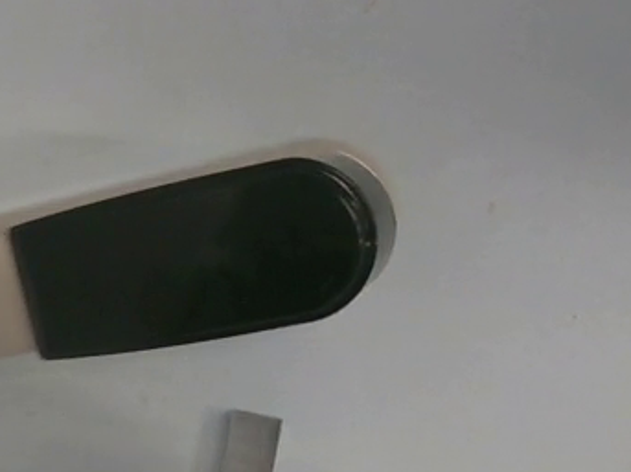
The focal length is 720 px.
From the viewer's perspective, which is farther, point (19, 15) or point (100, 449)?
point (100, 449)

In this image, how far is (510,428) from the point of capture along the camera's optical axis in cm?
18.9

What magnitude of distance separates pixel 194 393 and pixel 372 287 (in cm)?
5.5

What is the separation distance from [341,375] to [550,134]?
0.250 ft

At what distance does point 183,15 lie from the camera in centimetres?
16.2

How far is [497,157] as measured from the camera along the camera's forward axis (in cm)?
17.1

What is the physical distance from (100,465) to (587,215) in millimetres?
142

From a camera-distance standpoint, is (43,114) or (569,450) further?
(569,450)

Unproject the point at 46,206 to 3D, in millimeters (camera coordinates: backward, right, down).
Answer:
(-172, -66, -7)

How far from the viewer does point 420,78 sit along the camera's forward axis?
0.166m

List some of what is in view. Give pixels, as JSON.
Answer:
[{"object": "stapler", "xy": [67, 280]}]

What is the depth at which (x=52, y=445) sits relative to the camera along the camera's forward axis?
0.191m

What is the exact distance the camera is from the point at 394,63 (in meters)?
0.165

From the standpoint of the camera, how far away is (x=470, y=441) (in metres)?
0.190

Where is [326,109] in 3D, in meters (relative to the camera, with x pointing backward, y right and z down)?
(-0.167, 0.002, -0.029)

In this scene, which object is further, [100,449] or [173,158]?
[100,449]

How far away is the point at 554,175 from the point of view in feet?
0.565

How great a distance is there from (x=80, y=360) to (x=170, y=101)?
0.238 ft
